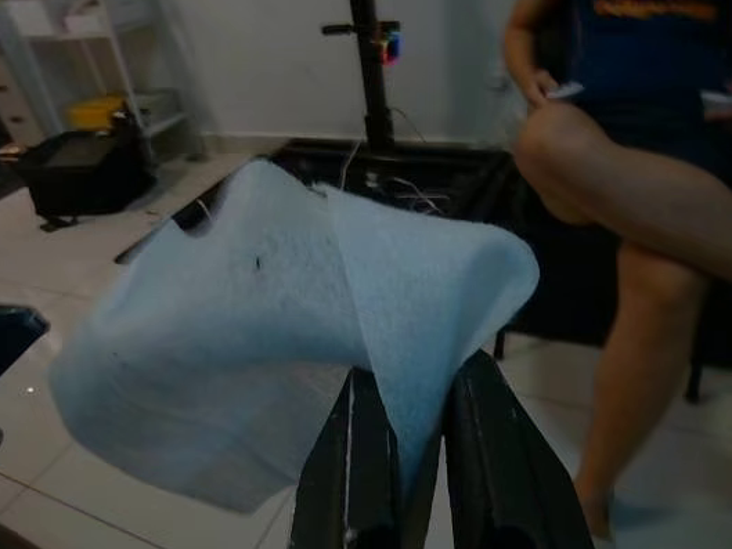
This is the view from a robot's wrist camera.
From the camera's point of view, how much farther is pixel <617, 499> than pixel <226, 487> in mm? Tell me briefly.
Roughly 798 millimeters.
From the camera's point of view, how much farther is pixel <241, 445> than pixel <226, 303> in mm? Tell me briefly.
Roughly 29 millimeters.
From the camera's point of view, how much farther is pixel <181, 304> than pixel <408, 329> in mm? Tell me briefly.
Roughly 22 millimeters.
From the camera's point of view, how much farther is pixel <671, 3> than the tissue located at <305, 335> in mm? Tell me briefly.
Roughly 821 millimeters.
what's the real distance pixel <226, 487> to the tissue located at <305, 335>
Report lengths in mm. Tell me briefly.
Roughly 68 millimeters.
